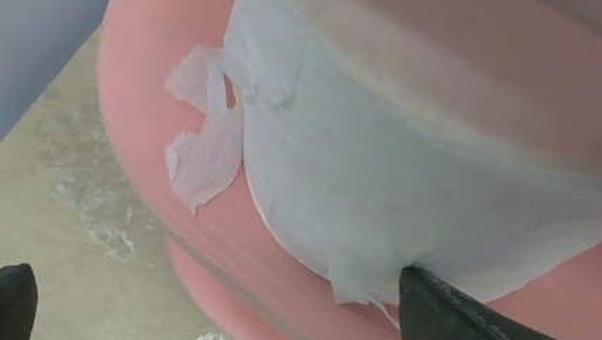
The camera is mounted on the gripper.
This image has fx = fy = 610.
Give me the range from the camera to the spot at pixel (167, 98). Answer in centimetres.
Somewhere near 20.1 centimetres.
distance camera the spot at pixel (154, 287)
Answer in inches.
Depth: 14.5 inches.
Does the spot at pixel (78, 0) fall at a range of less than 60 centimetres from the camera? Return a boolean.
true
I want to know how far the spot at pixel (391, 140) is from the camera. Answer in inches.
I'd say 3.9 inches.
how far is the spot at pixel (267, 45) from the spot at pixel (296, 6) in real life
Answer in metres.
Somewhere around 0.016 metres.
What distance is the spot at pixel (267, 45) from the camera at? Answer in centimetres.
Approximately 11.2 centimetres.
